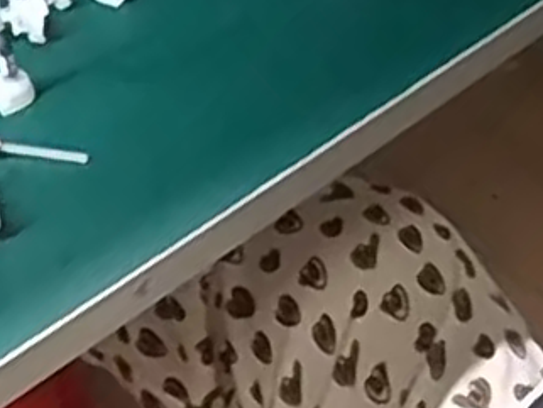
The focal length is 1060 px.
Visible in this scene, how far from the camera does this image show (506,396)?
53.3cm

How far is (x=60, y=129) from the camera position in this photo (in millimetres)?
399

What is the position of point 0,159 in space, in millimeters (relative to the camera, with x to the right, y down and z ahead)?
(-98, -16, 378)

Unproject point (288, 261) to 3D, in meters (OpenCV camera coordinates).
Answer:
(0.009, 0.032, 0.586)

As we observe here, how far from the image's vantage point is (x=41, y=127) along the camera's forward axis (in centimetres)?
39.7

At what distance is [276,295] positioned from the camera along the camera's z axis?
0.584 metres

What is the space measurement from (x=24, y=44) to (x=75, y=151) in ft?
0.227

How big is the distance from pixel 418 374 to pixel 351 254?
2.98 inches

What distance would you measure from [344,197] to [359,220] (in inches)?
0.98

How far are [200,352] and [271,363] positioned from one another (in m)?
0.051

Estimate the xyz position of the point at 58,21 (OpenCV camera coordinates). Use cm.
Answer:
(-9.1, -7.8, 44.6)

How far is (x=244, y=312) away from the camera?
597 mm

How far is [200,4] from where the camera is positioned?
467 millimetres

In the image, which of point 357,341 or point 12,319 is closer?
point 12,319

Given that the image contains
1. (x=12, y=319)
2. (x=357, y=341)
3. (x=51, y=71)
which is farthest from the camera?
(x=357, y=341)

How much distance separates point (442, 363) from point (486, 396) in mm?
26

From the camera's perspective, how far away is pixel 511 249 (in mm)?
1285

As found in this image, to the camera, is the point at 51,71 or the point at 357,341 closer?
the point at 51,71

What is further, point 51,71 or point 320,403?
point 320,403

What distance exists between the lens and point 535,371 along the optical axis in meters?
0.551

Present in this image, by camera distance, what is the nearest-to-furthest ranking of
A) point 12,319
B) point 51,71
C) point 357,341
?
point 12,319, point 51,71, point 357,341

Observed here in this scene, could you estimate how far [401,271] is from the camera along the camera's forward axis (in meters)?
0.566
